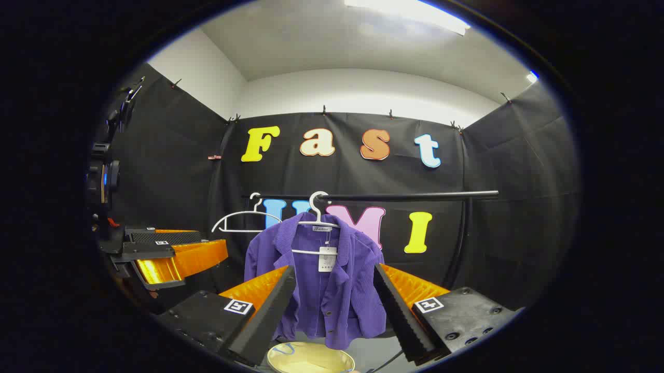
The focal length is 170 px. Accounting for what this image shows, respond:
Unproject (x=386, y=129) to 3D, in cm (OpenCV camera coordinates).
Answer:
(37.6, -48.8, 104.7)

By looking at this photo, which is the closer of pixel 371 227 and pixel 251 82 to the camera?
pixel 371 227

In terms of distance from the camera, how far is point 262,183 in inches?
39.32

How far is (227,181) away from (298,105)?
44.22 inches

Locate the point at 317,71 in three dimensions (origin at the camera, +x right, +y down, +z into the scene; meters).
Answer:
(-0.207, -1.801, 1.632)

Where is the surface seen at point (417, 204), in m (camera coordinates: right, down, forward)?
(0.502, 0.095, 0.893)

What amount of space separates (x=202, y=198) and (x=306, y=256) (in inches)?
37.96

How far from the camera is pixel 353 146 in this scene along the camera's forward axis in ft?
3.38

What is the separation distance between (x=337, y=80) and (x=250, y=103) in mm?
1096

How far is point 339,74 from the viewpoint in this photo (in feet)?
5.21

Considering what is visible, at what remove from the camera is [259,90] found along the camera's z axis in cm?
158.6

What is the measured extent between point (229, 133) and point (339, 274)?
1.35 meters

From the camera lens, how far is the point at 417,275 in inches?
31.20

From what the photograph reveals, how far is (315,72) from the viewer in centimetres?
162.3

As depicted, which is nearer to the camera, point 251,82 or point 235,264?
point 235,264

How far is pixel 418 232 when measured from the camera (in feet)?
2.79

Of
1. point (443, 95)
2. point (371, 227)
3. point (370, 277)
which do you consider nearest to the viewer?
point (370, 277)

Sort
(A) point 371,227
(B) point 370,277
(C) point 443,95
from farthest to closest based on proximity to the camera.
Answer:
(C) point 443,95, (A) point 371,227, (B) point 370,277

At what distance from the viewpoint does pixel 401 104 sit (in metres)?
1.40

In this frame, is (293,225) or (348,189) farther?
(348,189)

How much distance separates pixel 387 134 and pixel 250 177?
0.99 metres

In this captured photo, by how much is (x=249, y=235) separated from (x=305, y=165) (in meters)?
0.64

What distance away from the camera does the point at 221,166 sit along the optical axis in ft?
3.34
